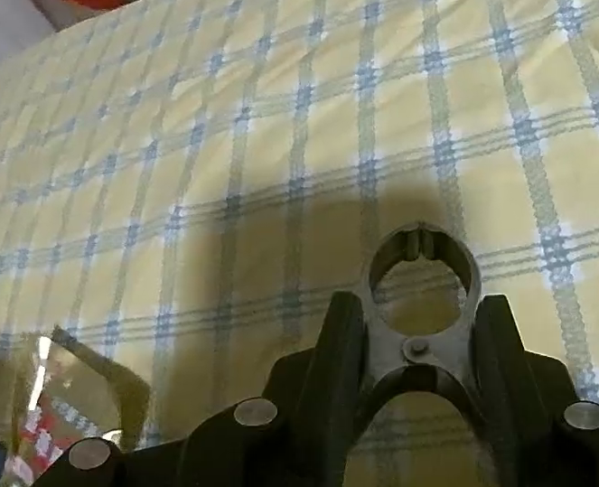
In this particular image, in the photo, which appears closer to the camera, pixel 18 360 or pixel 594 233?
pixel 594 233

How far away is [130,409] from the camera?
20.3cm

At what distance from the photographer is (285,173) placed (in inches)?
8.61

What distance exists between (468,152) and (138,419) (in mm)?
156

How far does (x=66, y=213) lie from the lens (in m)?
0.28

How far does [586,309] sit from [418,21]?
0.478 ft

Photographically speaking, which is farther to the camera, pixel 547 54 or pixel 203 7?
pixel 203 7

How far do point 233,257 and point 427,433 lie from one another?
0.10 meters

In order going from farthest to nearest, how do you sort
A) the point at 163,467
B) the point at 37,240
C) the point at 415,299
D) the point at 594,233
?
the point at 37,240 > the point at 415,299 > the point at 594,233 > the point at 163,467

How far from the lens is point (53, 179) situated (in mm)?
309

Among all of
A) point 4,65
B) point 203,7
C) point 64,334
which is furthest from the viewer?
point 4,65

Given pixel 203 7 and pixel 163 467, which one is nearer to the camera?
pixel 163 467

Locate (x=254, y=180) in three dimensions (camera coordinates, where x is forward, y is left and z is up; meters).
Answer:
(0.225, 0.019, 0.025)

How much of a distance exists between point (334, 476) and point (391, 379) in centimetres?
3.5

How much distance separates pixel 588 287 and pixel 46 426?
0.22 metres

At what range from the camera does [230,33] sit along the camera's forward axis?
0.29m

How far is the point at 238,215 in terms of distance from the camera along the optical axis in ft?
0.72

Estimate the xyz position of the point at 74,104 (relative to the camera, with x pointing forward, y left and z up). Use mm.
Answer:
(342, 153, 85)

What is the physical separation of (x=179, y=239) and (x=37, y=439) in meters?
0.11

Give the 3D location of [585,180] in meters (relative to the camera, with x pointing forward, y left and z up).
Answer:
(0.156, -0.089, 0.018)

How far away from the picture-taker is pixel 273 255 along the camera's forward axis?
0.668ft

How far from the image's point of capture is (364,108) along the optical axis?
215 millimetres

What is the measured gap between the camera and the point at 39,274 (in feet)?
0.90
